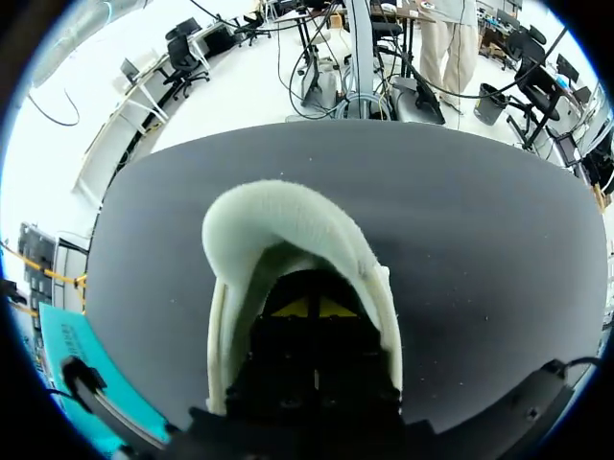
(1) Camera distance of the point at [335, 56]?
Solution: Roughly 160.7 cm.
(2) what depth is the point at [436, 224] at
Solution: It's roughly 14.3 cm from the lens.
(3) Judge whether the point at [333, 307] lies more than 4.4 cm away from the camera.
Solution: Yep.
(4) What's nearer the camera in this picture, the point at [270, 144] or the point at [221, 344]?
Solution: The point at [221, 344] is closer to the camera.
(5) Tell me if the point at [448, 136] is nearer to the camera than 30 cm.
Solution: Yep.
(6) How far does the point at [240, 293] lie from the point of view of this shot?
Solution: It's 7.9 cm away.
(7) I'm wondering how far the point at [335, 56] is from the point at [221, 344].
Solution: Roughly 245.3 cm.
